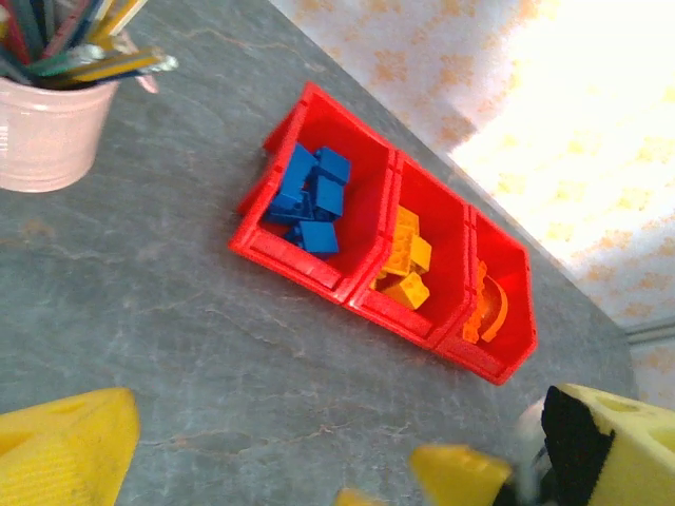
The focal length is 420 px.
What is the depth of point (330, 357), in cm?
39.6
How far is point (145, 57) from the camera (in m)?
0.205
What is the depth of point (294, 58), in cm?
53.5
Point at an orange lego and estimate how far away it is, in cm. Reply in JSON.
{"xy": [408, 292], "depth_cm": 43.3}
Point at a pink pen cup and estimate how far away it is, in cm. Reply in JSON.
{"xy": [50, 129], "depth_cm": 24.3}
